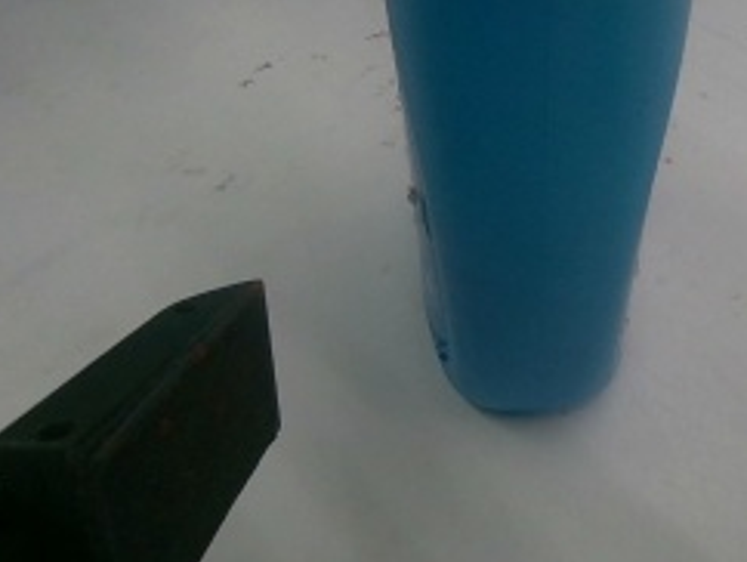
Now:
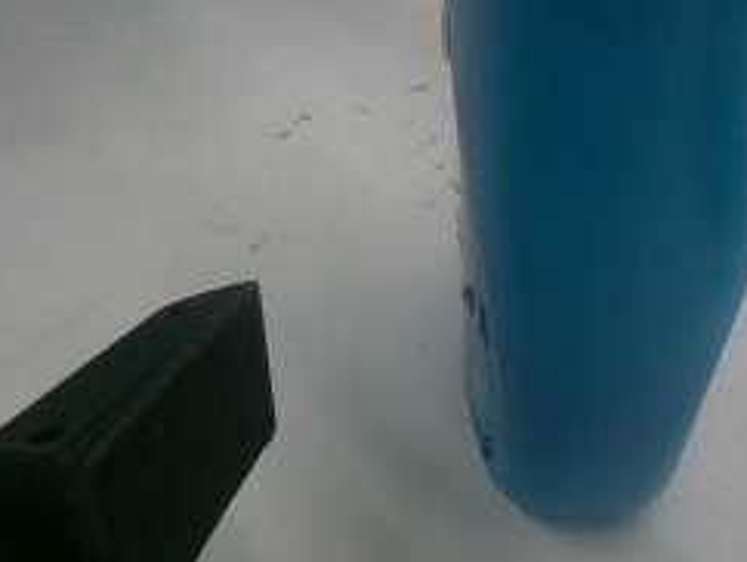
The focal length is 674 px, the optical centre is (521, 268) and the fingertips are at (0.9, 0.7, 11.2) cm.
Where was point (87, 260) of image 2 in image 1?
[60, 205]
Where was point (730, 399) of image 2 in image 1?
[671, 305]
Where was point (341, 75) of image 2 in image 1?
[300, 25]
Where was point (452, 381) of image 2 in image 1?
[411, 299]
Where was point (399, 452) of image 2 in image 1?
[363, 366]
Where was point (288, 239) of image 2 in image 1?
[254, 178]
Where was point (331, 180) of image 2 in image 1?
[294, 123]
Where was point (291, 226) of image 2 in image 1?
[257, 167]
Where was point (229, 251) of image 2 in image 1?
[198, 191]
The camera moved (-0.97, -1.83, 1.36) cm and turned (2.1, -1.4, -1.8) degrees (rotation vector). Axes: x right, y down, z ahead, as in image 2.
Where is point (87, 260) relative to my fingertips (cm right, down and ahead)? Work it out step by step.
Same point in image 1: (60, 205)
Lens distortion: small
Corrected for the turn = (60, 205) rotated by (-2.1, 1.4, 1.8) degrees = (87, 217)
Disparity in y = 217 - 260 = -43 px
Pixels from centre = 217 - 268 = -51 px
Depth = (focal length * move down - pixels from centre * move ahead) / disparity = (674 * (-1.83) - (-51) * 1.36) / (-43) = (-1233.42 - (-69.36)) / (-43) = -1164.06 / (-43) = 27.1 cm
Right of the camera = (x - centre x) * depth / focal length = (87 - 521) * 27.1 / 674 = -17.5 cm
Down from the camera = (y - centre y) * depth / focal length = (260 - 268) * 27.1 / 674 = -0.3 cm
From the fingertips = (right, down, depth) - fingertips = (-17.5, -0.3, 27.1) - (0.9, 0.7, 11.2) = (-18.4, -1.0, 15.9) cm
Is that point where the fingertips would close? no
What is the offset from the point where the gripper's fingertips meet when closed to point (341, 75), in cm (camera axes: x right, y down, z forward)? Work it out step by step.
Same point in image 1: (300, 25)
Lens distortion: small
Corrected for the turn = (300, 25) rotated by (-2.1, 1.4, 1.8) degrees = (328, 48)
Disparity in y = 48 - 75 = -27 px
Pixels from centre = 48 - 268 = -220 px
Depth = (focal length * move down - pixels from centre * move ahead) / disparity = (674 * (-1.83) - (-220) * 1.36) / (-27) = (-1233.42 - (-299.2)) / (-27) = -934.22 / (-27) = 34.6 cm
Right of the camera = (x - centre x) * depth / focal length = (341 - 521) * 34.6 / 674 = -9.2 cm
Down from the camera = (y - centre y) * depth / focal length = (75 - 268) * 34.6 / 674 = -9.9 cm
From the fingertips = (right, down, depth) - fingertips = (-9.2, -9.9, 34.6) - (0.9, 0.7, 11.2) = (-10.1, -10.6, 23.4) cm
Is that point where the fingertips would close? no
